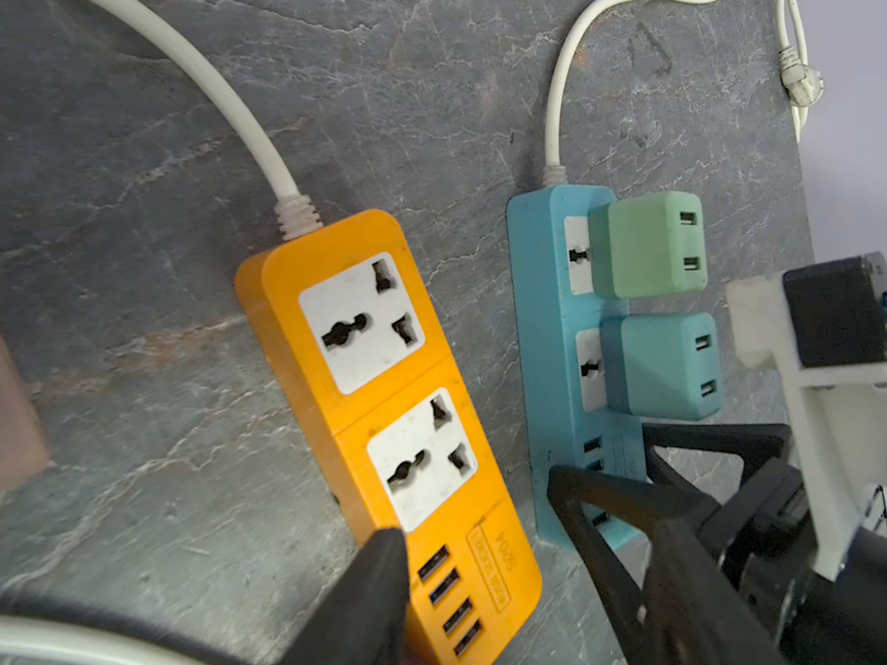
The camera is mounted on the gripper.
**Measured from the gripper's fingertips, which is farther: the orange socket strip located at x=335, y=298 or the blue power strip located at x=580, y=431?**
the blue power strip

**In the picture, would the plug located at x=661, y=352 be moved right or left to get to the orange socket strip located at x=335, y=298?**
left

